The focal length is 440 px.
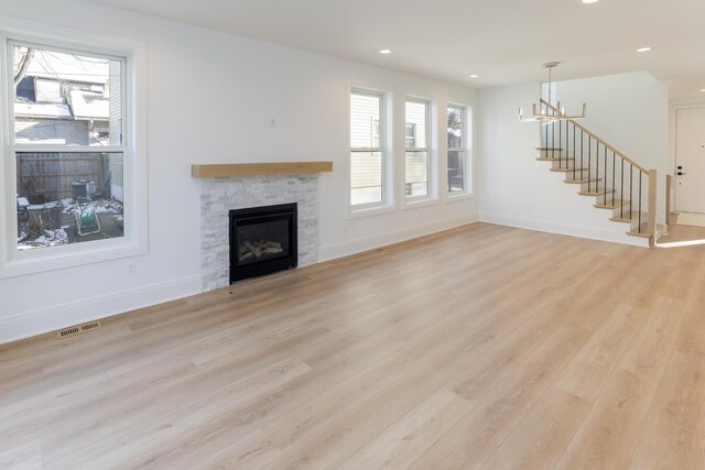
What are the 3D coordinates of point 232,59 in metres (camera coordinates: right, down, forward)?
(-1.26, -1.84, 4.59)

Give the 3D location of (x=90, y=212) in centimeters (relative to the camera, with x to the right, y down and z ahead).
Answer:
(-233, -20, 388)

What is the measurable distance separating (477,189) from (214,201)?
19.1 ft

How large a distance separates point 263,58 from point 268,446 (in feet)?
13.5

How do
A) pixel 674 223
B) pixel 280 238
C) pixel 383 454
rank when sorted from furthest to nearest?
pixel 674 223
pixel 280 238
pixel 383 454

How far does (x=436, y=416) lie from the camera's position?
2365 mm

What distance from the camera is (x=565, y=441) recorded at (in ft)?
7.04

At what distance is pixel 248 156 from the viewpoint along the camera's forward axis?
480 centimetres

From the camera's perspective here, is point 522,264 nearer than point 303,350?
No

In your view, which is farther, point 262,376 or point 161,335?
point 161,335

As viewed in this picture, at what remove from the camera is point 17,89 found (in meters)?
3.41

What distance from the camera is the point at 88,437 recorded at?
221 cm

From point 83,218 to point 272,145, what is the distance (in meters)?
2.08

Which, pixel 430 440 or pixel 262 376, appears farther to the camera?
pixel 262 376

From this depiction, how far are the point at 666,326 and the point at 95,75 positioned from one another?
5.30 m

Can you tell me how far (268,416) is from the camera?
2.38m

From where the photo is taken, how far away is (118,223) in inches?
159

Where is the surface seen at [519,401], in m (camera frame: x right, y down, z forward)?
(0.96, 0.95, 2.50)

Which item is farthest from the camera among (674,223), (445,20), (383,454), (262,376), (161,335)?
(674,223)

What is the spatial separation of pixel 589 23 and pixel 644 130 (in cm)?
445

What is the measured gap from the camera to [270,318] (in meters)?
3.83

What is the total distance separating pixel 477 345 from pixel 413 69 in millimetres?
4634

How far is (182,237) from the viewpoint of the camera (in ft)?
14.3
